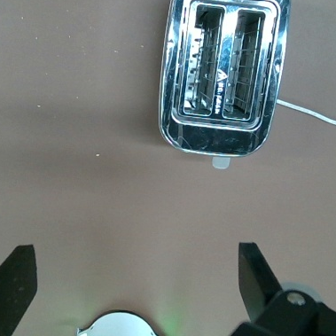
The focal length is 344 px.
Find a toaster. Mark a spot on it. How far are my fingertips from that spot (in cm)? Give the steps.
Where the fingertips would meet: at (137, 249), depth ≈ 16.4 cm
Toaster: at (225, 84), depth ≈ 44.7 cm
Ahead = object depth - fingertip depth = 44.7 - 16.4 = 28.3 cm
Right of the fingertips ≈ 9.6 cm
Down from the fingertips ≈ -11.2 cm
Straight-line distance = √(ahead² + right² + down²) = √(28.3² + 9.6² + (-11.2)²) = 31.9 cm
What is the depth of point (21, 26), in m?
0.610
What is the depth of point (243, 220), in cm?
67.2
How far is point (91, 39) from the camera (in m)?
0.613
